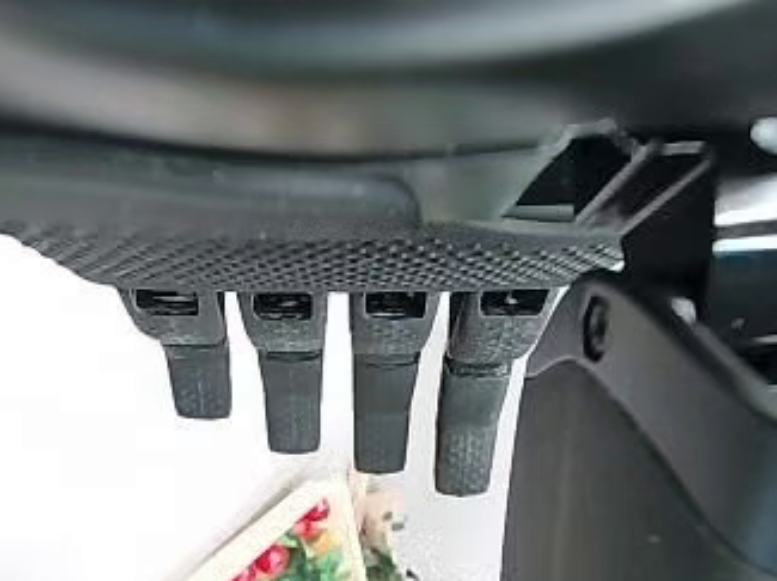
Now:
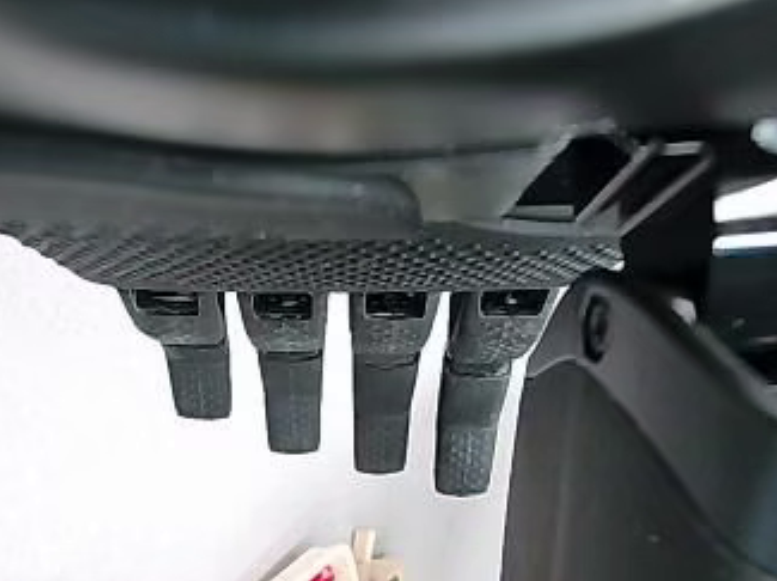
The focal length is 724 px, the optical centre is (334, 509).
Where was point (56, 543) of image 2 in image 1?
[54, 472]
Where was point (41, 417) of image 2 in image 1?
[36, 343]
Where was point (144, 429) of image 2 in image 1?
[140, 357]
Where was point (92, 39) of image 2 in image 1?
on the gripper
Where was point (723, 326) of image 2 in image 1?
on the gripper
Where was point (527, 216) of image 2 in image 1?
on the gripper
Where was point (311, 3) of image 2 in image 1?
on the gripper
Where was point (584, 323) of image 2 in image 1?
on the gripper
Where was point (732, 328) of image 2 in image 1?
on the gripper
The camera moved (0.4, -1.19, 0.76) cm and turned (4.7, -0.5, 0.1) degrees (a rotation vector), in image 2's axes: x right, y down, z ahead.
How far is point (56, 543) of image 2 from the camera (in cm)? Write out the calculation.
Match in image 1: (54, 472)
Lens distortion: small
Corrected for the turn = (54, 472) rotated by (-4.7, 0.5, -0.1) degrees = (61, 532)
Shift in y = 532 - 543 = -11 px
Pixels from centre = 532 - 509 = 23 px
Depth = (focal length * move down - pixels from centre * move ahead) / shift = (724 * (-1.19) - 23 * 0.76) / (-11) = (-861.56 - 17.48) / (-11) = -879.04 / (-11) = 79.9 cm
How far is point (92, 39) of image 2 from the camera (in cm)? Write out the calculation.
Match in image 1: it moves with the camera, so can't triangulate
Depth by eye: about 4.6 cm
